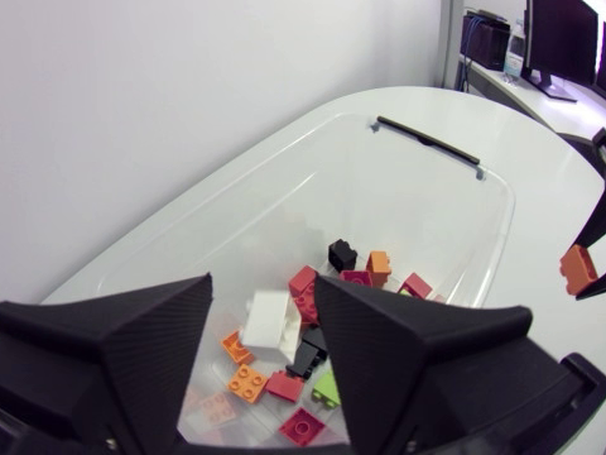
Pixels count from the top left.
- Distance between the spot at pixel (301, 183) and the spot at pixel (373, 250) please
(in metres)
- 0.146 m
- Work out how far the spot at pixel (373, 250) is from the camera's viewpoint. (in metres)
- 0.352 m
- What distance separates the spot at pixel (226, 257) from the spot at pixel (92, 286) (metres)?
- 0.282 m
